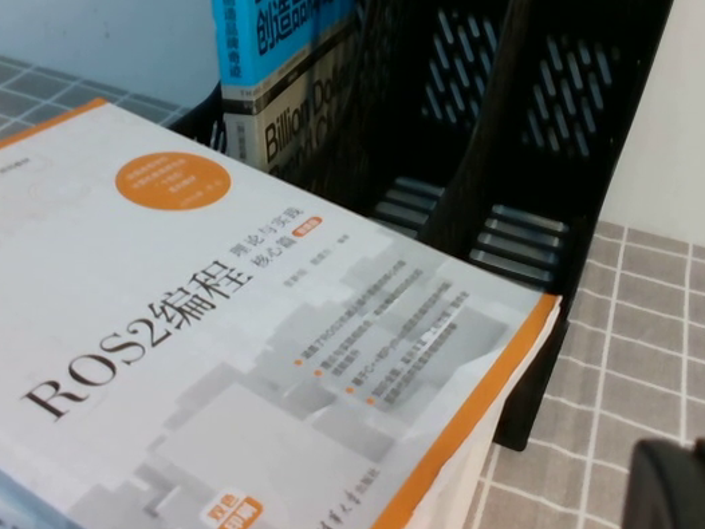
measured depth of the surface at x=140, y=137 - 40.0 centimeters
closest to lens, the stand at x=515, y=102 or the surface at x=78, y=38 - the stand at x=515, y=102
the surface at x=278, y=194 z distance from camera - 37.0 centimeters
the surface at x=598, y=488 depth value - 41.7 centimeters
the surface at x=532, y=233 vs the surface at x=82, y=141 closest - the surface at x=82, y=141
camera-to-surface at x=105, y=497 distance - 23.7 centimeters
